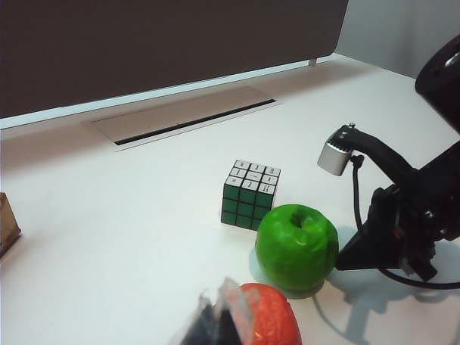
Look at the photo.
sideways move to the cube near (251, 181):
Right: 0.4 inches.
the apple near (296, 241) from gripper fingertips:
8.4 inches.
the cube near (251, 181) approach depth from fingertips:
10.8 inches.
